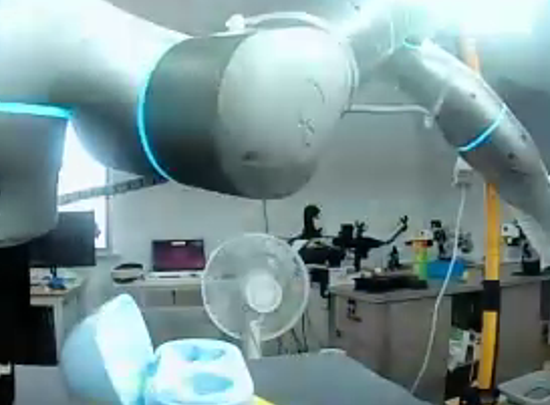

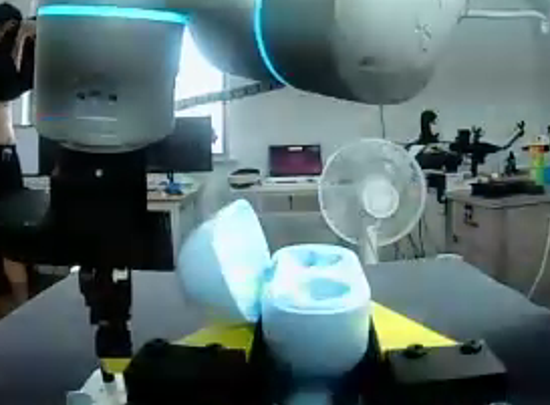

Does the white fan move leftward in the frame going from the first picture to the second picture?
no
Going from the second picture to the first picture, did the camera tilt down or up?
up
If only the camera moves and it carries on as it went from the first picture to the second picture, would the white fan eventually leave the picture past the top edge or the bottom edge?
the top edge
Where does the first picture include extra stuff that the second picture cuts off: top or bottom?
top
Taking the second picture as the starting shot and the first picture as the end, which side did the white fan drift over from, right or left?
right
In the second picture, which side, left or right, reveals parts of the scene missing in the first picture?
left
